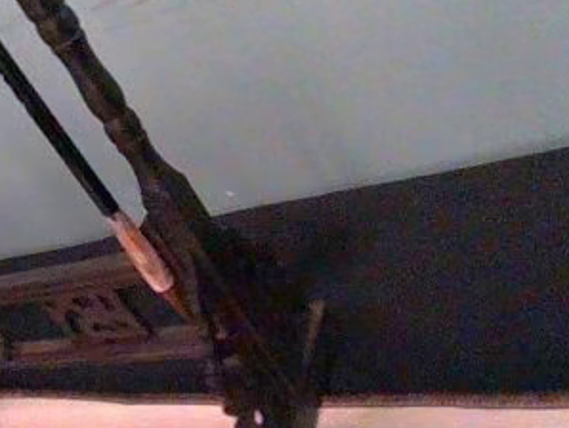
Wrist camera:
Which is nearer to the camera, would you say: the spot at pixel 316,383 or the spot at pixel 214,266?
a) the spot at pixel 316,383
b) the spot at pixel 214,266
Answer:
b)
From the camera's viewpoint, is the spot at pixel 123,37 closer in than the spot at pixel 277,327?
a) Yes
b) No
Answer:
b)
In this picture, how far from the camera is the spot at pixel 6,39?
a) 1232 millimeters
b) 275 millimeters
c) 453 millimeters
d) 747 millimeters
Answer:
c)
